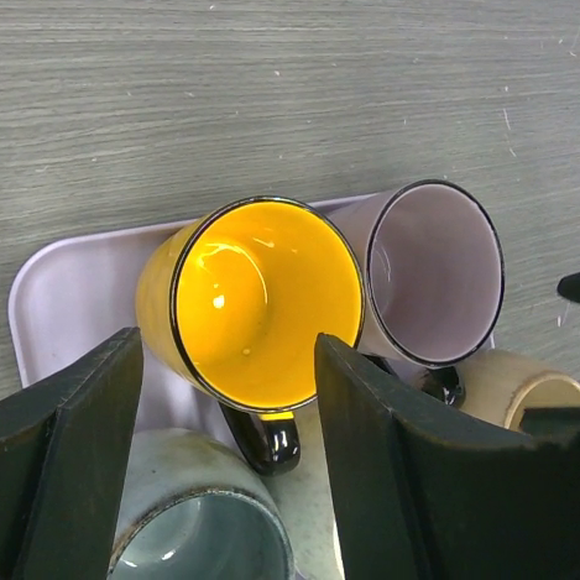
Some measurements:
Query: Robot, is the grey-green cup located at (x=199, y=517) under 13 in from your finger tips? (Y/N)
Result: Y.
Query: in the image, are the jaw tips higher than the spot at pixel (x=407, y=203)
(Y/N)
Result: N.
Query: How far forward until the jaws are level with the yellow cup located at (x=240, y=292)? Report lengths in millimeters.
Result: 89 mm.
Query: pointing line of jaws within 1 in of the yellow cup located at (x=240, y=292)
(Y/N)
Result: N.
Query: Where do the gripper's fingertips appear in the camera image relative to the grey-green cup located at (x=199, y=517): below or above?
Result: Above.
